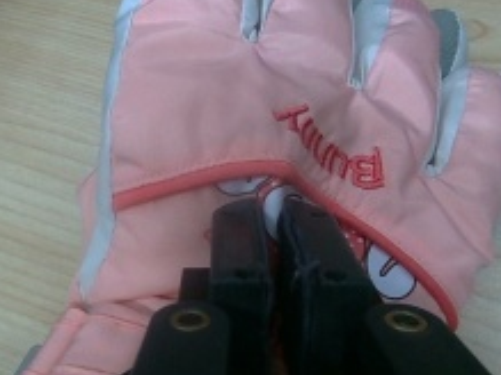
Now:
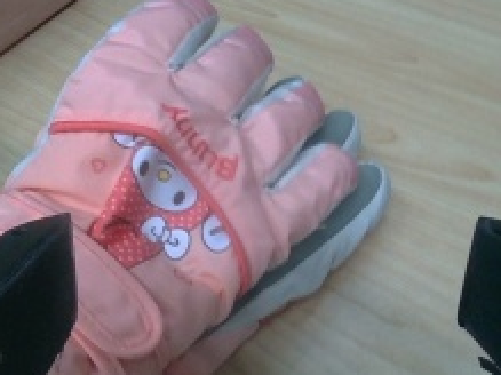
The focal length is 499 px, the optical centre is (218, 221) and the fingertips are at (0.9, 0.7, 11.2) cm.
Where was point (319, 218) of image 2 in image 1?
out of view
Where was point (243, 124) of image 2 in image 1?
[367, 84]
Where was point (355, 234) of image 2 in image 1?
out of view
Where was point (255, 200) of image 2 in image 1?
[426, 197]
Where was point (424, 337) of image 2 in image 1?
out of view
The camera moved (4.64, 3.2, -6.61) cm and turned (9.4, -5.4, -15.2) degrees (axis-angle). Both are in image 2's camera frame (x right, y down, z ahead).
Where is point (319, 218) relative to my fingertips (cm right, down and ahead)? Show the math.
In image 1: out of view, so can't triangulate
Depth ≈ 19.0 cm
Right of the camera = (x - centre x) × depth / focal length = (319 - 218) × 19.0 / 499 = 3.8 cm
Down from the camera = (y - centre y) × depth / focal length = (218 - 221) × 19.0 / 499 = -0.1 cm
Offset = (right, down, depth) - fingertips = (3.8, -0.1, 19.0) - (0.9, 0.7, 11.2) = (2.9, -0.8, 7.8) cm
Between the fingers? no
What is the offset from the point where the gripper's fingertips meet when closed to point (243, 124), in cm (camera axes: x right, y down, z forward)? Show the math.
In image 1: (367, 84)
Lens distortion: small
Without the rotation = (367, 84) rotated by (-9.4, 5.4, 15.2) degrees = (436, 215)
Shift in x = 436 - 243 = 193 px
Pixels from centre = 436 - 218 = 218 px
Depth = (focal length × move right - pixels from centre × move ahead) / shift = (499 × 4.64 - 218 × (-6.61)) / 193 = (2315.36 - (-1440.98)) / 193 = 3756.34 / 193 = 19.5 cm
Right of the camera = (x - centre x) × depth / focal length = (243 - 218) × 19.5 / 499 = 1.0 cm
Down from the camera = (y - centre y) × depth / focal length = (124 - 221) × 19.5 / 499 = -3.8 cm
Offset = (right, down, depth) - fingertips = (1.0, -3.8, 19.5) - (0.9, 0.7, 11.2) = (0.1, -4.5, 8.3) cm
Between the fingers? no
